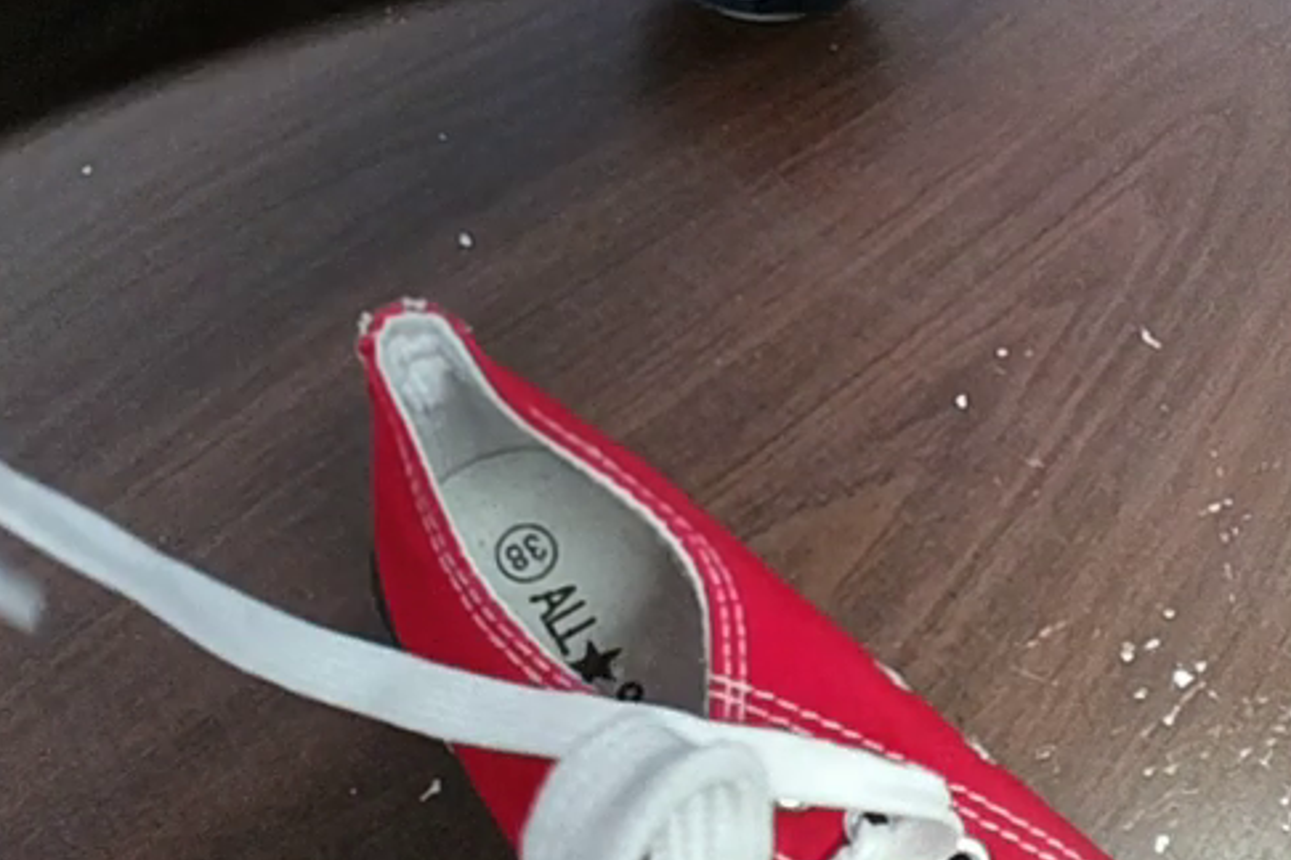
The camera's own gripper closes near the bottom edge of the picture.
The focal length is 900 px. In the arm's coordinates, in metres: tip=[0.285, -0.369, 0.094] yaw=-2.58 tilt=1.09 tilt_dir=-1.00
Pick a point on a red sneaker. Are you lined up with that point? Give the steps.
Red sneaker: pixel (548, 564)
Where the gripper would land, going straight down: (678, 835)
Gap right in the picture ~ -0.027 m
Gap up in the picture ~ 0.063 m
Picture right, in the arm's axes = (cos(yaw), sin(yaw)) = (cos(-2.58), sin(-2.58)) = (-0.846, -0.533)
Picture up, in the arm's axes = (-sin(yaw), cos(yaw)) = (0.533, -0.846)
Move = gap right * picture right + gap up * picture up = -0.027 * (-0.846, -0.533) + 0.063 * (0.533, -0.846) = (0.056, -0.039) m
Target = tip + move = (0.285, -0.369) + (0.056, -0.039) = (0.341, -0.408) m
Length of the move = sqrt(0.056**2 + (-0.039)**2) = 0.068 m
Lined up (within 0.02 m)? 0.068 >= 0.02, so no
